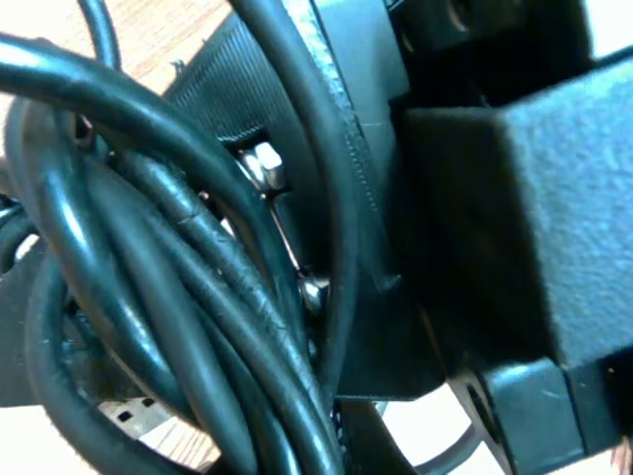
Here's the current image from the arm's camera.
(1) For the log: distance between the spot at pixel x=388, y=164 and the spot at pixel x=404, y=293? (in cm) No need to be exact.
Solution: about 2 cm
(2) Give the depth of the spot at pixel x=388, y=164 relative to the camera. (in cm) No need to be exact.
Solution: about 7 cm
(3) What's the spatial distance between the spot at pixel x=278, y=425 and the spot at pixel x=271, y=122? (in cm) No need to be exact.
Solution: about 4 cm
